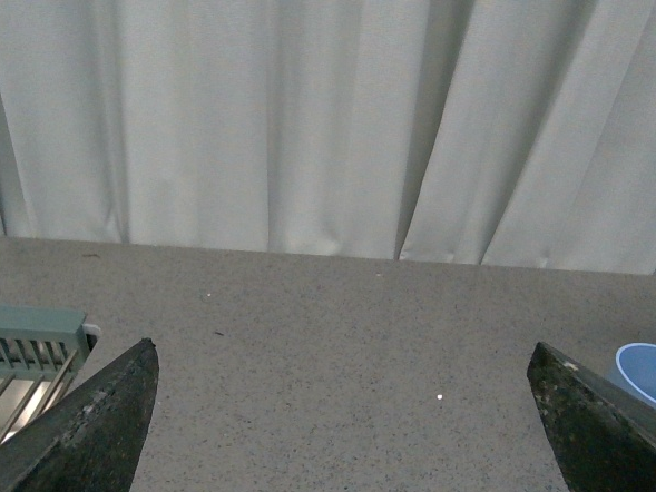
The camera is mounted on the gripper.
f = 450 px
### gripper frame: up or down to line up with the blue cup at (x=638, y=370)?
down

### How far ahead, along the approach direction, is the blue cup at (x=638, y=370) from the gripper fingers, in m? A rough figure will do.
0.21 m

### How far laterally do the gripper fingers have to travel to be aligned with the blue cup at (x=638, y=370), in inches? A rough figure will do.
11 in right

